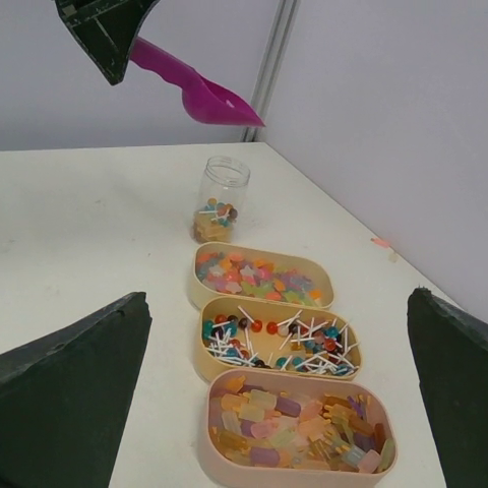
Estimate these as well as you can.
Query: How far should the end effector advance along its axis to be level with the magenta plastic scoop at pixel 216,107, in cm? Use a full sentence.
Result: The axial distance from the jaws to the magenta plastic scoop at pixel 216,107 is 34.1 centimetres.
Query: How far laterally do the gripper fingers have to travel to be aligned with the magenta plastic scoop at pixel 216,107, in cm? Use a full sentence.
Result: The arm's lateral step to align the jaws with the magenta plastic scoop at pixel 216,107 is 7.0 centimetres left.
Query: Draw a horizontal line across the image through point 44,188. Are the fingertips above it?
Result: No.
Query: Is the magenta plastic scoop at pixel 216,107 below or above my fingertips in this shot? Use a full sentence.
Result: In the shot, the magenta plastic scoop at pixel 216,107 is above the fingertips.
